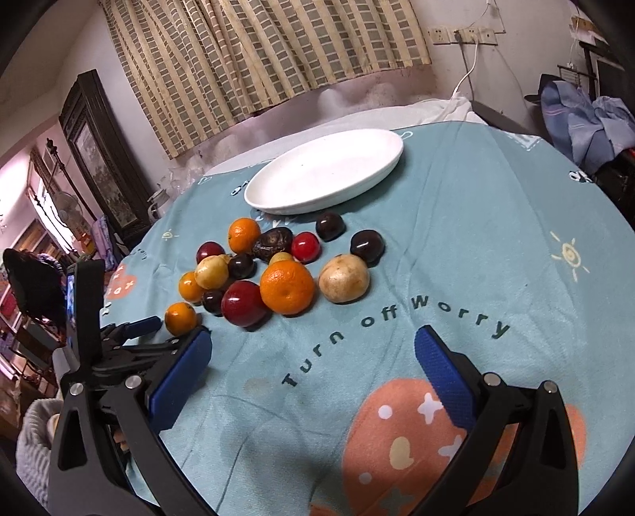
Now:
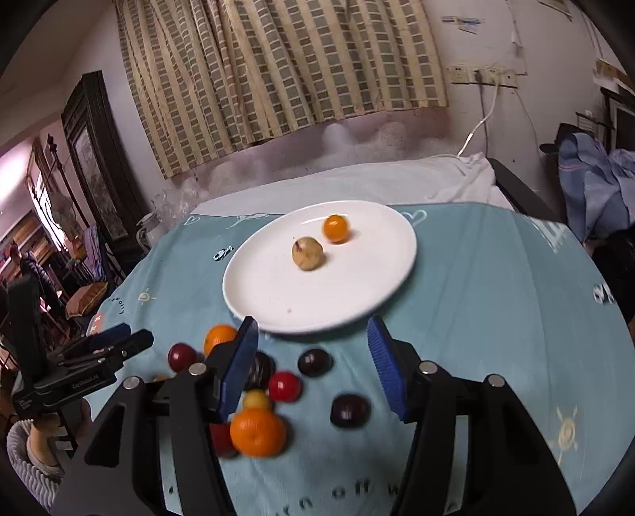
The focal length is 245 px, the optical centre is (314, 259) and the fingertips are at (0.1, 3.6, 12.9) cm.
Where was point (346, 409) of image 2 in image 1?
[365, 242]
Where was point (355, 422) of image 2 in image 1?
[373, 255]
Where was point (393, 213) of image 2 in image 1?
[384, 131]
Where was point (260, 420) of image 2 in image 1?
[290, 270]
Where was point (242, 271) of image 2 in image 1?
[259, 188]
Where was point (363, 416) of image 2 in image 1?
[380, 248]
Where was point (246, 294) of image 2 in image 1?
[265, 197]
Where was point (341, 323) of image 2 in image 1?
[350, 194]
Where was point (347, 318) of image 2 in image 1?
[353, 190]
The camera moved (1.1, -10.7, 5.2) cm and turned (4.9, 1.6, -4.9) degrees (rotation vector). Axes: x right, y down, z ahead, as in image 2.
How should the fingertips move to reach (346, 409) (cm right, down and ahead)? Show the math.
In image 1: (365, 242)
Lens distortion: too large to triangulate
Depth by eye ~ 15.5 cm
Right of the camera ~ 2.4 cm
Down from the camera ~ 11.1 cm
Offset = (right, down, depth) - fingertips = (2.4, 11.1, 15.5) - (0.1, 3.6, 12.9) = (2.3, 7.5, 2.6) cm
Between the fingers? no
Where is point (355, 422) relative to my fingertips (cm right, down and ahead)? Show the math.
In image 1: (373, 255)
Lens distortion: too large to triangulate
Depth by eye ~ 14.9 cm
Right of the camera ~ 3.0 cm
Down from the camera ~ 12.0 cm
Offset = (right, down, depth) - fingertips = (3.0, 12.0, 14.9) - (0.1, 3.6, 12.9) = (2.9, 8.4, 2.0) cm
Between the fingers? no
